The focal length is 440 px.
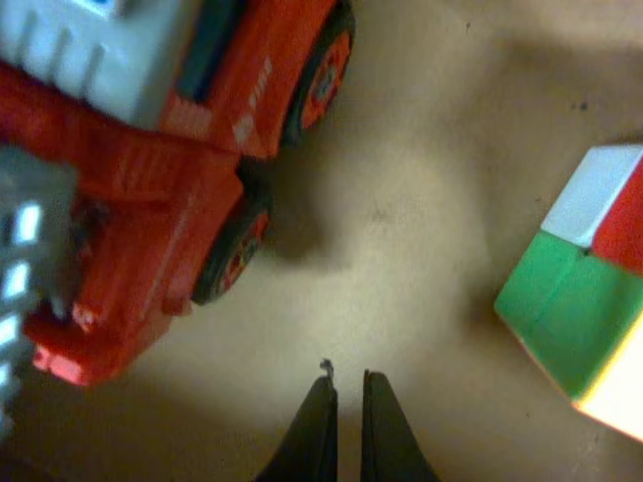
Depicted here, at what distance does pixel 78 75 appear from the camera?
0.049 meters

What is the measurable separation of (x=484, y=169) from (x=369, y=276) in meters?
0.043

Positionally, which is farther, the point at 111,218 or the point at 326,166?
the point at 326,166

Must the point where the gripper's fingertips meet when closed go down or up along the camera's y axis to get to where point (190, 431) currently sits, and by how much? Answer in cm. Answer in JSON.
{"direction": "down", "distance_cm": 2.6}

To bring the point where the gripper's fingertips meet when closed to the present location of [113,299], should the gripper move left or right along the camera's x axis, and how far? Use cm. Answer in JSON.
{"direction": "left", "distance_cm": 3.7}

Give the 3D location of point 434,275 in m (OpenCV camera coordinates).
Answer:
(0.032, 0.010, 0.121)

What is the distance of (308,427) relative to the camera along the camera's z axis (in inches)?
2.74

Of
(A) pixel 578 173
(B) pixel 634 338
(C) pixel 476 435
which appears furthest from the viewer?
(C) pixel 476 435

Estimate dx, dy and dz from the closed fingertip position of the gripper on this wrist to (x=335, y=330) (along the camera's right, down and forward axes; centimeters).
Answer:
(0.1, -0.8, 3.2)

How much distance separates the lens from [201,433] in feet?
0.455

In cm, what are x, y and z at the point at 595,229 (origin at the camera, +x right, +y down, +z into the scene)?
(5.9, -0.2, 9.1)

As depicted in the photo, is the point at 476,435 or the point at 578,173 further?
the point at 476,435

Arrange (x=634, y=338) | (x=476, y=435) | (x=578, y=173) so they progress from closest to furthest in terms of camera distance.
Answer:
(x=634, y=338) → (x=578, y=173) → (x=476, y=435)

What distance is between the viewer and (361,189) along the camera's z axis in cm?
11.9

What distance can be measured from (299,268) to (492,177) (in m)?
0.058

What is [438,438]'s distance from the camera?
0.131 m

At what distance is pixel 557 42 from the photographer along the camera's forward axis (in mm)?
104

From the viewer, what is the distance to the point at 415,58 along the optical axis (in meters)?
0.110

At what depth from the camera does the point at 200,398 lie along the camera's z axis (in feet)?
0.447

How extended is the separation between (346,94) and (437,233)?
0.147 feet

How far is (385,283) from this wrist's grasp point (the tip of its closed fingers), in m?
0.039

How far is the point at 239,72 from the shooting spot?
0.224 feet

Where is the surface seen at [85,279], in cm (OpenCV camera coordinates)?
(-3.8, 0.6, 7.1)

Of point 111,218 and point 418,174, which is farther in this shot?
point 418,174

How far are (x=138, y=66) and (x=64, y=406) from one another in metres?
0.134

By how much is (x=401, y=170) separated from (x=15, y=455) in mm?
156

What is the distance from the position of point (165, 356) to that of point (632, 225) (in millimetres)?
126
